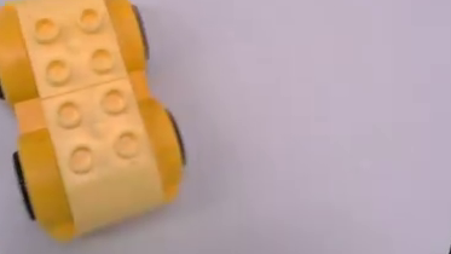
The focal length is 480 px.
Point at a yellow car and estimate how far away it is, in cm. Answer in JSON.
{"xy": [99, 114], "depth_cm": 16.6}
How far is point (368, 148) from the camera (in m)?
0.235
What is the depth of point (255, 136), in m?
0.221
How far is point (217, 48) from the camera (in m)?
0.229
